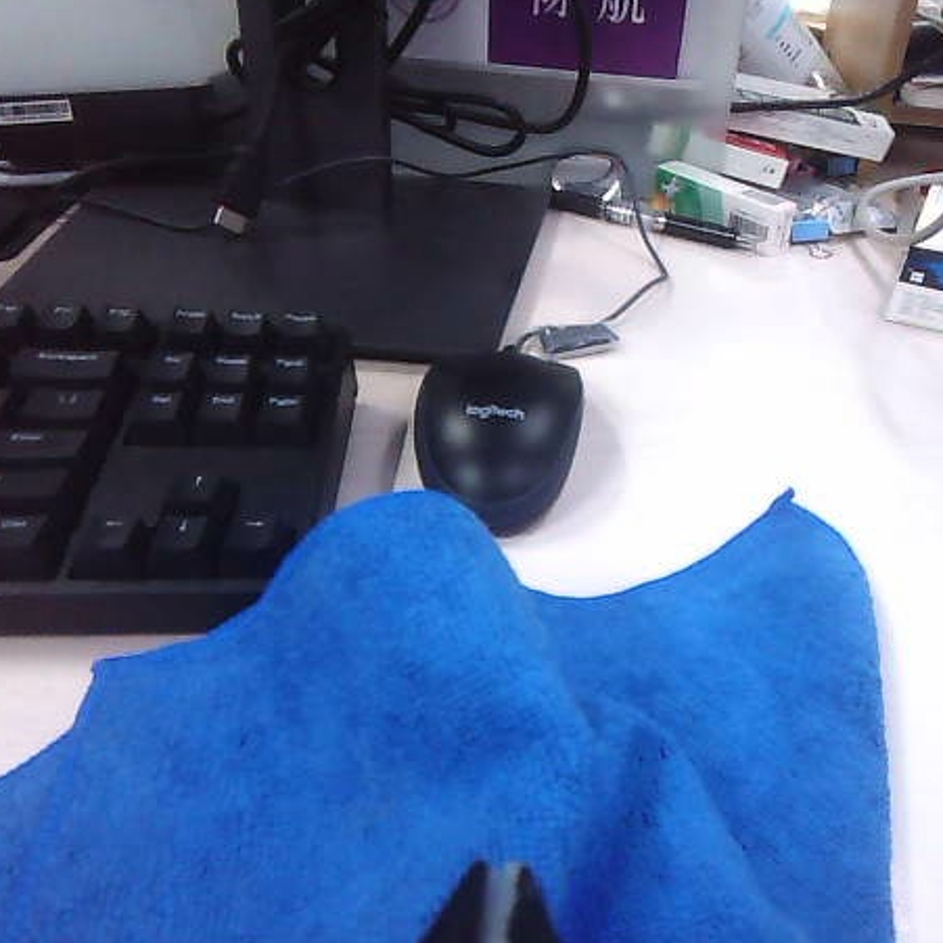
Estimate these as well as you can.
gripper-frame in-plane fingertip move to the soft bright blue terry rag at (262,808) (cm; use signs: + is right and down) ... (-6, 7)
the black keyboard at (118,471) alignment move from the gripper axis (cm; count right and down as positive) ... (-14, 6)
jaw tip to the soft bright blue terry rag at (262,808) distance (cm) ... 12
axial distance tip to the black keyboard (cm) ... 19
